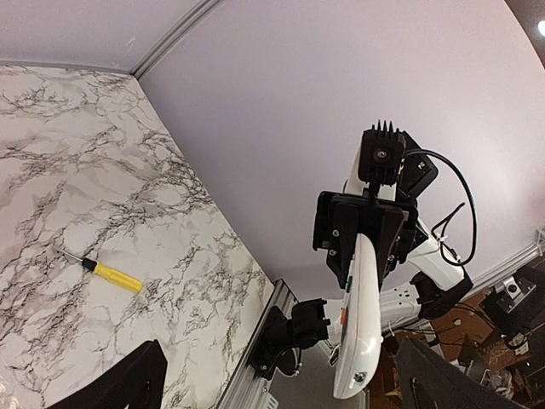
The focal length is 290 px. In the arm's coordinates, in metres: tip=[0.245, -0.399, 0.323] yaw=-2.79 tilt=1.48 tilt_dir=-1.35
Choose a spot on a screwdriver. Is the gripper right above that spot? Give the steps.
Screwdriver: pixel (114, 276)
Spot straight below the gripper: (52, 404)
Error right in the picture: about -0.002 m
Error up in the picture: about 0.199 m
Picture right, in the arm's axes = (cos(yaw), sin(yaw)) = (cos(-2.79), sin(-2.79)) = (-0.939, -0.344)
Picture up, in the arm's axes = (-sin(yaw), cos(yaw)) = (0.344, -0.939)
Move = error right * picture right + error up * picture up = -0.002 * (-0.939, -0.344) + 0.199 * (0.344, -0.939) = (0.070, -0.186) m
Goal = tip + move = (0.245, -0.399) + (0.070, -0.186) = (0.315, -0.585) m
Distance to move = sqrt(0.070^2 + (-0.186)^2) = 0.199 m
Lined up (within 0.02 m)? 0.199 >= 0.02, so no
